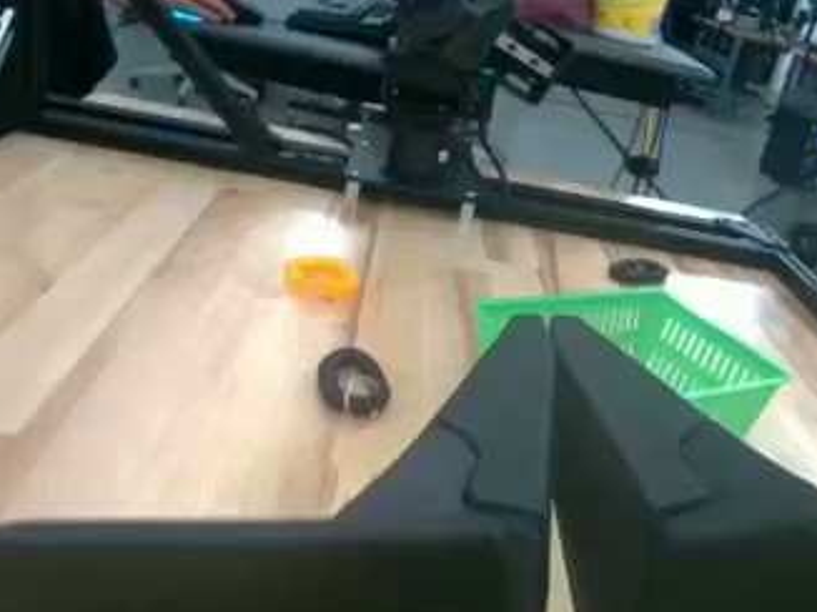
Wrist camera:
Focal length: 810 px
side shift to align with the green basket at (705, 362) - right by 13.2 cm
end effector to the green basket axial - 33.8 cm
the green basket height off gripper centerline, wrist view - down by 20.5 cm
